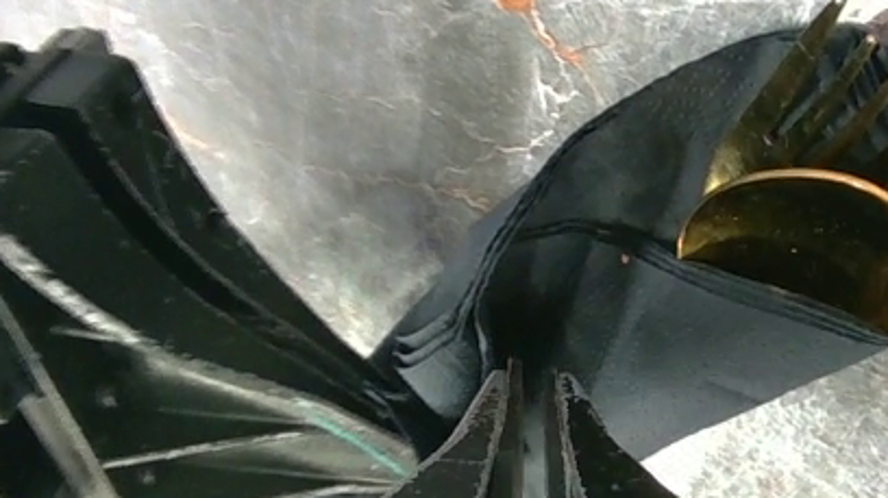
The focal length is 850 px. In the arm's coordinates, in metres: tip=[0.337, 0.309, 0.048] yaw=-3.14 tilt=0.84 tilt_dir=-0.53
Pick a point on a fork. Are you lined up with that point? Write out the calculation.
Fork: pixel (762, 140)
Spot straight below the gripper: (627, 332)
Error right in the image ≈ 0.026 m
Error up in the image ≈ 0.046 m
Image right, in the arm's axes = (cos(yaw), sin(yaw)) = (cos(-3.14), sin(-3.14)) = (-1.000, -0.002)
Image up, in the arm's axes = (-sin(yaw), cos(yaw)) = (0.002, -1.000)
Move = error right × image right + error up × image up = 0.026 × (-1.000, -0.002) + 0.046 × (0.002, -1.000) = (-0.026, -0.046) m
Target = tip + move = (0.337, 0.309) + (-0.026, -0.046) = (0.311, 0.263) m
Distance to move = √((-0.026)² + (-0.046)²) = 0.053 m
Lined up (within 0.02 m)? 0.053 ≥ 0.02, so no
